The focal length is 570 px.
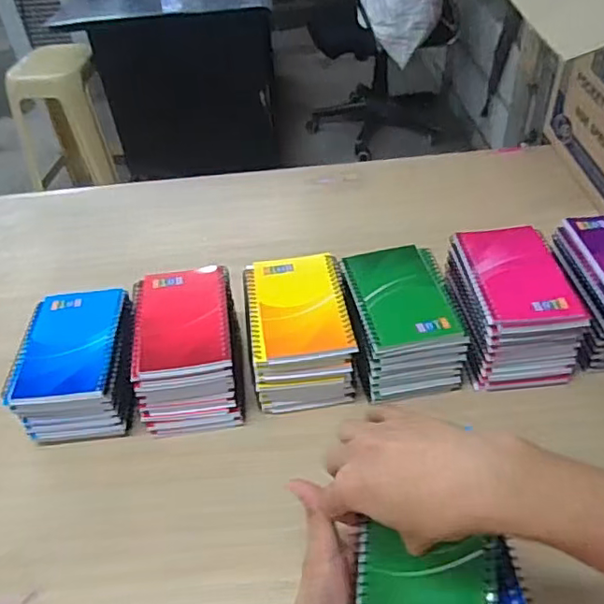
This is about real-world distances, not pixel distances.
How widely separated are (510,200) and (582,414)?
1.198ft

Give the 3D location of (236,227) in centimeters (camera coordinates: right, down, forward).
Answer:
(-9.8, -11.0, 84.6)

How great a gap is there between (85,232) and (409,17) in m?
2.05

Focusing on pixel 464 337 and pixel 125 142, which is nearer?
pixel 464 337

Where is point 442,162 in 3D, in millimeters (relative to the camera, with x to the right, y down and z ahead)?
(227, -226, 922)

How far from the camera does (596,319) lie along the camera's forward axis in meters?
0.54

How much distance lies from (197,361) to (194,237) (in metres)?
0.38

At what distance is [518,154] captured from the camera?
89.8 cm

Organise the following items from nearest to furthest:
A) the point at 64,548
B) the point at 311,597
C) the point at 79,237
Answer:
the point at 311,597, the point at 64,548, the point at 79,237

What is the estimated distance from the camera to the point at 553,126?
34.94 inches

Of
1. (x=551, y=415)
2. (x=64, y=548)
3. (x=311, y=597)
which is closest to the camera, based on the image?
(x=311, y=597)

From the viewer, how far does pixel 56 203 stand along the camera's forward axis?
837 mm

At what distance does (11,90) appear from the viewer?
7.660 feet

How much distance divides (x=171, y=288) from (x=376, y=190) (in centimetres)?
42.5

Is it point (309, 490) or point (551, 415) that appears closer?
point (309, 490)

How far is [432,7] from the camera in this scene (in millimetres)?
2405

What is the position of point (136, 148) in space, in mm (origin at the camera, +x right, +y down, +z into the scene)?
(-735, -685, 2540)

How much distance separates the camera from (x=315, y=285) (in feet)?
1.84

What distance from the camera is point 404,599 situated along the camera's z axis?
14.18 inches

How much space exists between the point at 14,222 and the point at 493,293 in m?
0.68

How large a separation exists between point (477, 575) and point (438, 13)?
259.3 cm

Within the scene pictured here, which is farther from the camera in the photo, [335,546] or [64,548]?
[64,548]

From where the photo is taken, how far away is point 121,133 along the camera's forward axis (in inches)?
97.63
